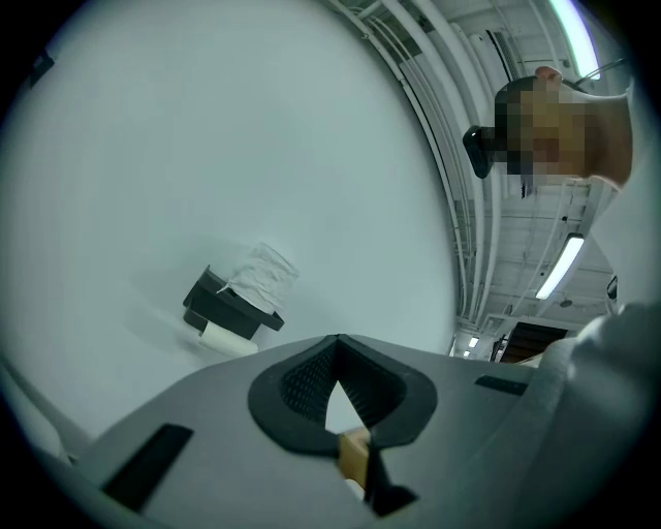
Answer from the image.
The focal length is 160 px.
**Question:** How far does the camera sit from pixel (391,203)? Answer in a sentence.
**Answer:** The estimated depth of pixel (391,203) from the camera is 64 cm.

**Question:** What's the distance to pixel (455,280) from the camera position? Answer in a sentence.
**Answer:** Pixel (455,280) sits 194 cm from the camera.

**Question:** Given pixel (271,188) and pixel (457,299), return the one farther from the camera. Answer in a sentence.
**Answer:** Seen from the camera, of pixel (271,188) and pixel (457,299) the further one is pixel (457,299).

